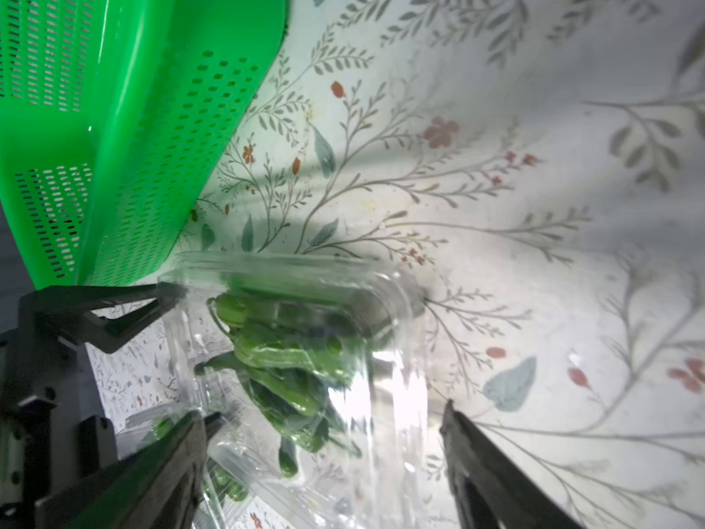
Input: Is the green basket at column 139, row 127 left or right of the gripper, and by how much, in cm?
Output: With respect to the gripper tips, the lateral displacement of the green basket at column 139, row 127 is 10.4 cm to the left.
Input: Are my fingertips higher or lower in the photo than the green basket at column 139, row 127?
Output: In the photo, the fingertips appear lower than the green basket at column 139, row 127.
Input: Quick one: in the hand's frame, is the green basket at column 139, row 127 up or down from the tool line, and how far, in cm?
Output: The gripper's vertical error to the green basket at column 139, row 127, expressed in its own frame, is 7.5 cm up.
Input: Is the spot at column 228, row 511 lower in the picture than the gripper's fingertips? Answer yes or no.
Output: Yes.
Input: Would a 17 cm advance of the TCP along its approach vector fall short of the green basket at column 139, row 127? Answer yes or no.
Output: No.
